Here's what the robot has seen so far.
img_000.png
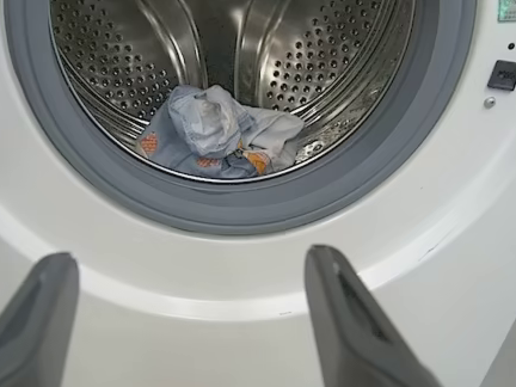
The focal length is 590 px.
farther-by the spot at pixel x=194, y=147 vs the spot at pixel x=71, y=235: 0.069 m
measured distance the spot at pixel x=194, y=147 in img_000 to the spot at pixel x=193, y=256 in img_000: 0.097 m
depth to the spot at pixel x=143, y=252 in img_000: 0.457 m
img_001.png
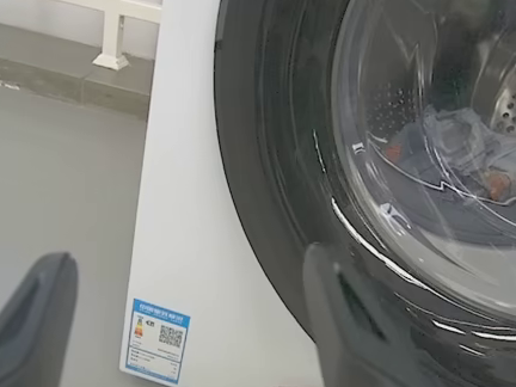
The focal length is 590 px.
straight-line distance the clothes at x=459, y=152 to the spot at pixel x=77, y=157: 0.702 m
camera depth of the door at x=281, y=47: 0.428 m
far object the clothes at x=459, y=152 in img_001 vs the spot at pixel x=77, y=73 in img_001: the spot at pixel x=77, y=73 in img_001
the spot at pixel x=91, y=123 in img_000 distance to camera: 0.413 m
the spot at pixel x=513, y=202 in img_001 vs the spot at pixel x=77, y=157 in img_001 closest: the spot at pixel x=513, y=202 in img_001
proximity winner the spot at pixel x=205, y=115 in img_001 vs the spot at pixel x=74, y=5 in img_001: the spot at pixel x=205, y=115 in img_001
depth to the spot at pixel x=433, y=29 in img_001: 0.459 m
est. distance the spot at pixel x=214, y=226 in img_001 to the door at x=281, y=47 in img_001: 0.176 m
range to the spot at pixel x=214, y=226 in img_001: 0.522 m
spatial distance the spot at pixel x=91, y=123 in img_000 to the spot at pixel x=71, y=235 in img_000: 0.088 m
